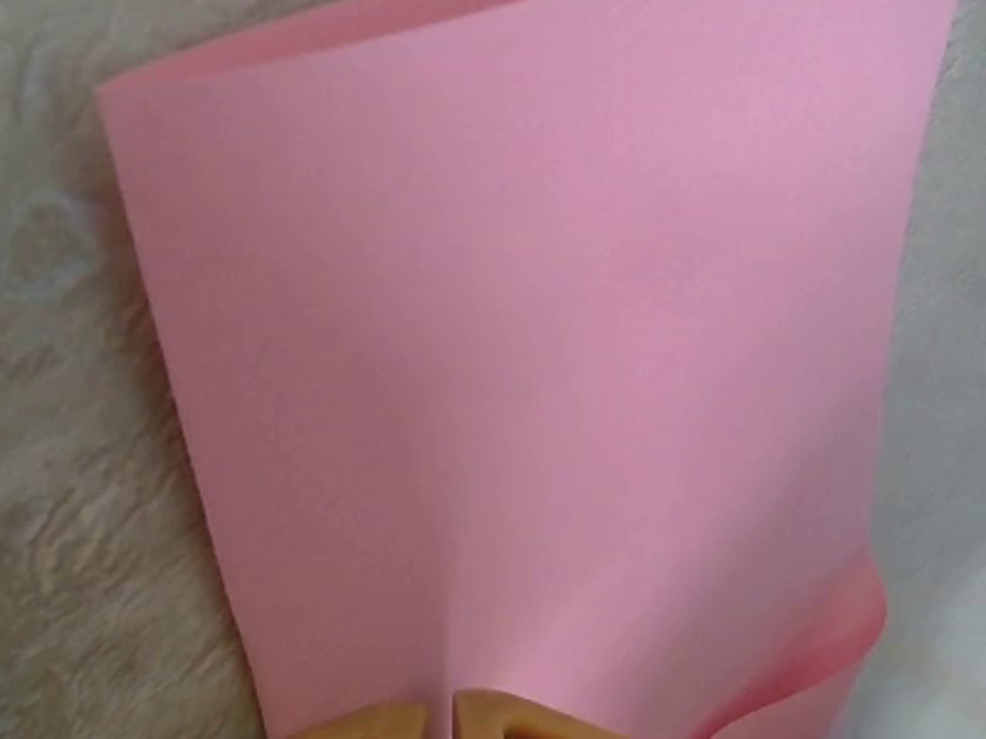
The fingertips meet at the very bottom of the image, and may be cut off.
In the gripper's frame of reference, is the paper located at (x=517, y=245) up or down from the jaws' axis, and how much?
4.7 cm up
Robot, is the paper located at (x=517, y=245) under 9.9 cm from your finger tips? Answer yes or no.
Yes
